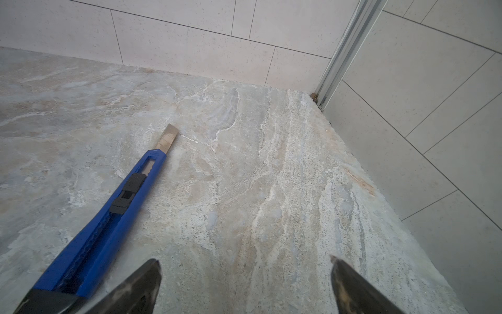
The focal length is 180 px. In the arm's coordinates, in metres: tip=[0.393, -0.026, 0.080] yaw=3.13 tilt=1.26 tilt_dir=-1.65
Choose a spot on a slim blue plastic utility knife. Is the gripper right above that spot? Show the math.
Slim blue plastic utility knife: pixel (65, 286)
Spot straight below the gripper: (223, 300)
Error right in the image ≈ -0.111 m
Error up in the image ≈ 0.003 m
Image right, in the arm's axes = (cos(yaw), sin(yaw)) = (cos(3.13), sin(3.13)) = (-1.000, 0.012)
Image up, in the arm's axes = (-sin(yaw), cos(yaw)) = (-0.012, -1.000)
Move = error right × image right + error up × image up = -0.111 × (-1.000, 0.012) + 0.003 × (-0.012, -1.000) = (0.111, -0.004) m
Goal = tip + move = (0.393, -0.026) + (0.111, -0.004) = (0.504, -0.030) m
Distance to move = √(0.111² + (-0.004)²) = 0.111 m
Lined up (within 0.02 m)? 0.111 ≥ 0.02, so no
